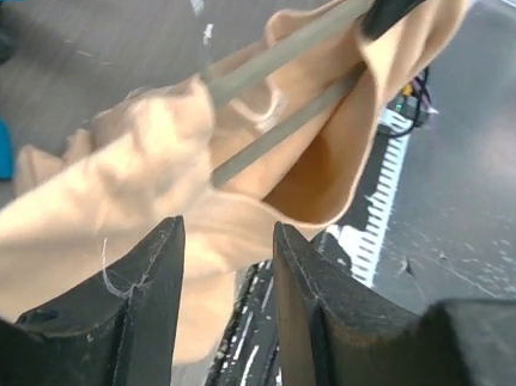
- The cloth @ (x=133, y=170): how far in front of the fingers, along the direction the hand points?
- 0.034 m
- What lateral correction lines the TCP up with the cloth @ (x=133, y=170)?
- Left 0.036 m
